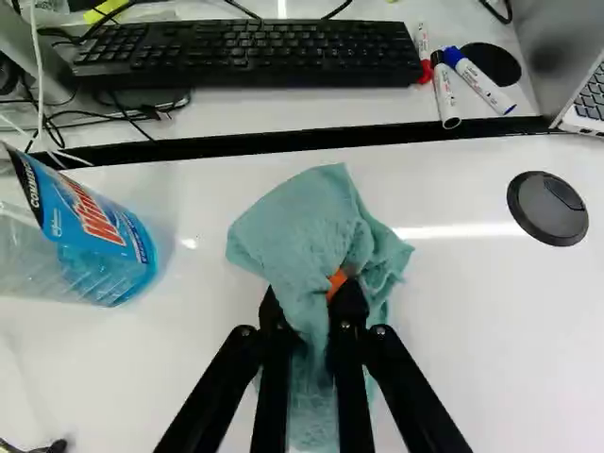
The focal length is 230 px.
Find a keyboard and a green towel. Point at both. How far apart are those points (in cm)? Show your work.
Keyboard: pixel (293, 54), depth ≈ 27.5 cm
Green towel: pixel (311, 226), depth ≈ 11.7 cm
Offset across the image ≈ 21.9 cm
Depth offset = 27.5 - 11.7 = 15.8 cm
Distance = √(offset across the image² + depth offset²) = √(21.9² + 15.8²) = 27.0 cm
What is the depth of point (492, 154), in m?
0.262
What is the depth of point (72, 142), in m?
0.268
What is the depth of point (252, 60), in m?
0.271
